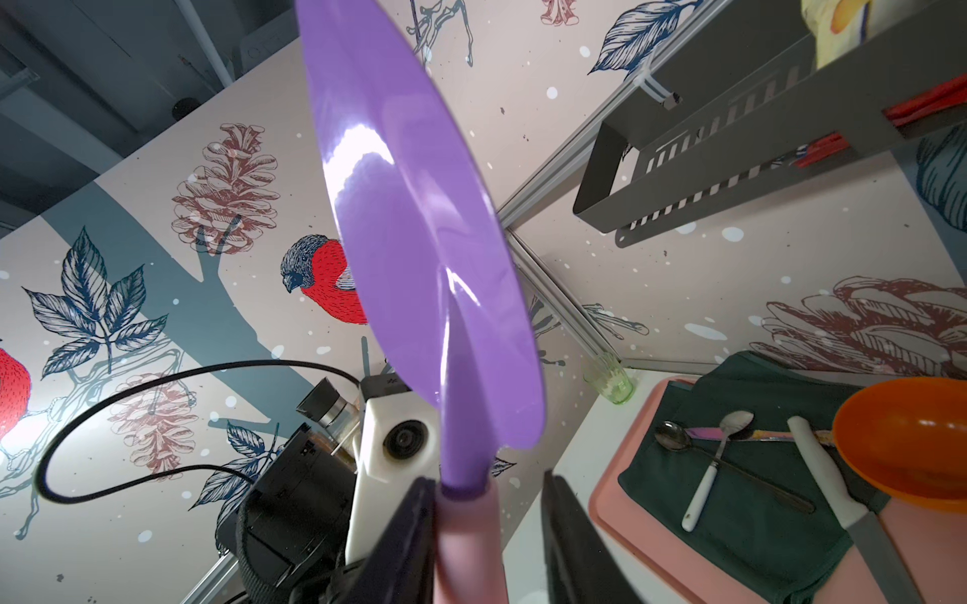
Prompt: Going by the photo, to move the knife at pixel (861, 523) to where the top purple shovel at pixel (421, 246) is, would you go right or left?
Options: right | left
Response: left

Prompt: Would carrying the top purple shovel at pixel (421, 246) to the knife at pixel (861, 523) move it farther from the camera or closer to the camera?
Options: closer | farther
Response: farther

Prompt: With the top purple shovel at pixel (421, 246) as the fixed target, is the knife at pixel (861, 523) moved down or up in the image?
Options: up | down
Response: up

